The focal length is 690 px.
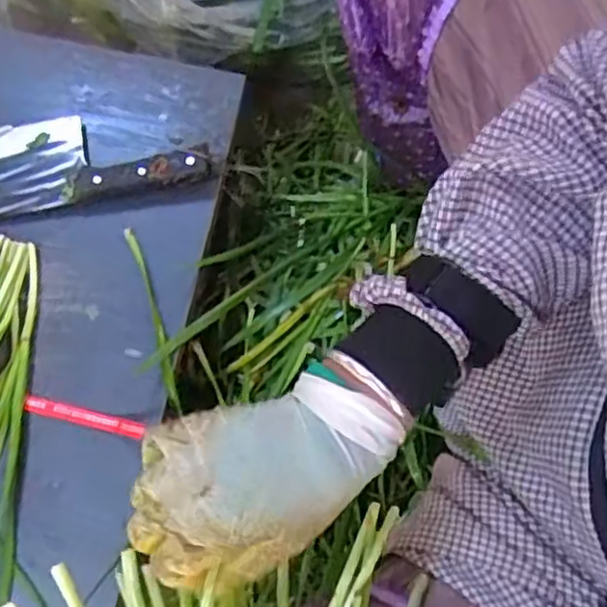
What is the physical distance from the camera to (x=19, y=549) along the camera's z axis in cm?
54.4

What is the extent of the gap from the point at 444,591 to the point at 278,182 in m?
0.57

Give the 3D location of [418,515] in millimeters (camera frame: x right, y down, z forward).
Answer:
(82, 151, 482)

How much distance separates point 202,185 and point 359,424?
0.34 meters

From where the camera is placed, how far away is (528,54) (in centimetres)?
51.1

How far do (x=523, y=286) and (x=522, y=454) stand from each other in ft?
0.44

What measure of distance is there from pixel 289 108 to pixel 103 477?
0.65 m

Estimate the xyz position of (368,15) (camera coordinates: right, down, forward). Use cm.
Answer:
(5.3, -23.3, 56.8)

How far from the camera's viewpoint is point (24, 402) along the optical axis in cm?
56.6

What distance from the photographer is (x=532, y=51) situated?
0.51 meters

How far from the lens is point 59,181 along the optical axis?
24.00 inches

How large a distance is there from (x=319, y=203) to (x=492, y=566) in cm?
41.3

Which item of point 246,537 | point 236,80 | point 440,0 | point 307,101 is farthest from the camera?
point 307,101

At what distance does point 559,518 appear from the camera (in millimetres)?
407

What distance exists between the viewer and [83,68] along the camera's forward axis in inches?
25.67

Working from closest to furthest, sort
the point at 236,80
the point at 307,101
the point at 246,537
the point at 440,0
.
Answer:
1. the point at 246,537
2. the point at 440,0
3. the point at 236,80
4. the point at 307,101

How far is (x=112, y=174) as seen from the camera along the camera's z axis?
60.2 centimetres

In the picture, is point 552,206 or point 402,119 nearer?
point 552,206

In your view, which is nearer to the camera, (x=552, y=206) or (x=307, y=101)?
(x=552, y=206)

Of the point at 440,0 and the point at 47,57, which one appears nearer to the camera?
the point at 440,0

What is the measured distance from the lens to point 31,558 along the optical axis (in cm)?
54.1

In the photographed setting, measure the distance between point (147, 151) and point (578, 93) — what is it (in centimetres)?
40.0

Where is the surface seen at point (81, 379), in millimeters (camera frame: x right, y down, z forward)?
(-185, 64, 572)
